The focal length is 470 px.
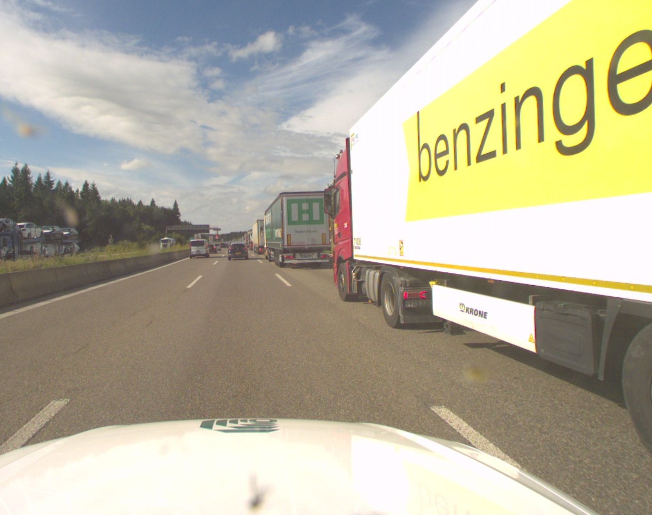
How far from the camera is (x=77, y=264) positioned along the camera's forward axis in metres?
18.5

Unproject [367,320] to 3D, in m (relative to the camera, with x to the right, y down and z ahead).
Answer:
(0.71, 1.18, 9.33)

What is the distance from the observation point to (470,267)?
571cm

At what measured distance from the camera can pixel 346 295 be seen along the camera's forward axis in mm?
11908

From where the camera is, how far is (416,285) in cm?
804

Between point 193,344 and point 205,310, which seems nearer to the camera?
point 193,344

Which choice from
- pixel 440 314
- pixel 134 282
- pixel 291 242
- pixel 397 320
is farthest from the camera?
pixel 291 242

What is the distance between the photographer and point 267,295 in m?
13.5

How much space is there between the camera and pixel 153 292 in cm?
1424

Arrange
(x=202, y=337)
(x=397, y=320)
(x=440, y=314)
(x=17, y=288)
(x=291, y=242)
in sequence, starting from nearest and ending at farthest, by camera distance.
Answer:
(x=440, y=314)
(x=202, y=337)
(x=397, y=320)
(x=17, y=288)
(x=291, y=242)

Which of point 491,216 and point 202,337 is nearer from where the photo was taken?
point 491,216

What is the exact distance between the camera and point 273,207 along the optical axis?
80.0ft

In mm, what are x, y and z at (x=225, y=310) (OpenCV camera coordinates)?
(-2296, 1185, 10439)

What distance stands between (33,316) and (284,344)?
6.14 meters

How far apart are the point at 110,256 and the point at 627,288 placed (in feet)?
83.0

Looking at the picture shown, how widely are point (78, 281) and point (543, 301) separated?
17.6m

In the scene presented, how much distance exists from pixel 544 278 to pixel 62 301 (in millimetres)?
12134

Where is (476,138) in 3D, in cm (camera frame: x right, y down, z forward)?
(153, -125, 535)

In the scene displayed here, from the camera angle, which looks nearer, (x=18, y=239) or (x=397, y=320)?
(x=397, y=320)

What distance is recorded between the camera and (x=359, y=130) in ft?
32.5

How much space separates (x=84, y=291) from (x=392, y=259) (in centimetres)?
1140

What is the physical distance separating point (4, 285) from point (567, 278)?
13.5m

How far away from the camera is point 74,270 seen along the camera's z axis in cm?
1780
